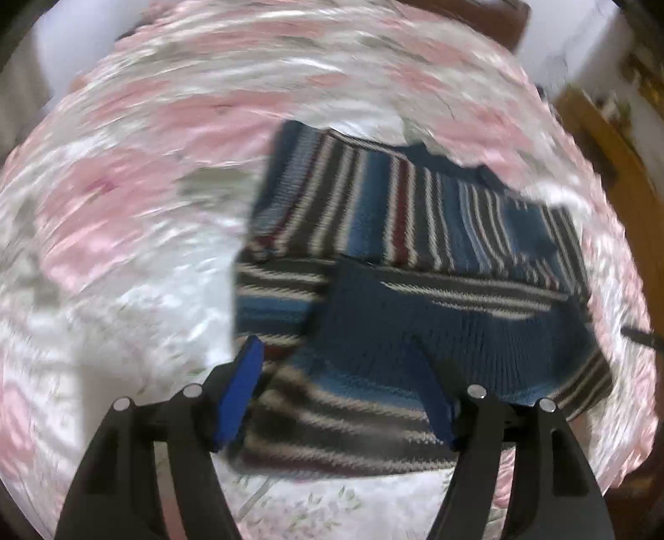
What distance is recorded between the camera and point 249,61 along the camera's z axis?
36.7 cm

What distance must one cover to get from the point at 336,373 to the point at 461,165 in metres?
0.362

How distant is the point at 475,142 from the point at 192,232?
1.608 feet

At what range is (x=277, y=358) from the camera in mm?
181

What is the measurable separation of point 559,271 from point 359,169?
0.346 m

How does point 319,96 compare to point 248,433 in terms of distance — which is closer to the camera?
point 248,433

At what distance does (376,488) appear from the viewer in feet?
0.492

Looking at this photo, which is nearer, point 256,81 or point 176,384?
point 176,384

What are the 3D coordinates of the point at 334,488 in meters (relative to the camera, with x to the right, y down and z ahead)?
(0.002, 0.162, 0.147)

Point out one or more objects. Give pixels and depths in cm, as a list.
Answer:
- pink floral satin bedspread (119,200): 20.5 cm

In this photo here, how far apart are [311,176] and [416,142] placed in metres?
0.196

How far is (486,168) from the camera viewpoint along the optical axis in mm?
362

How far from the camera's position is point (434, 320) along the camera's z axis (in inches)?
8.97

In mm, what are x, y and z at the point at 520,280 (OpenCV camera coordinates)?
(246, 12, 282)

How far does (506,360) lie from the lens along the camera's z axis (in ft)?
0.729

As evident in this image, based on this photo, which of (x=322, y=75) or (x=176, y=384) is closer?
(x=176, y=384)

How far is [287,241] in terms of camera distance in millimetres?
222

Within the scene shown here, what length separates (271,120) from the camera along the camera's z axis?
30.0 centimetres
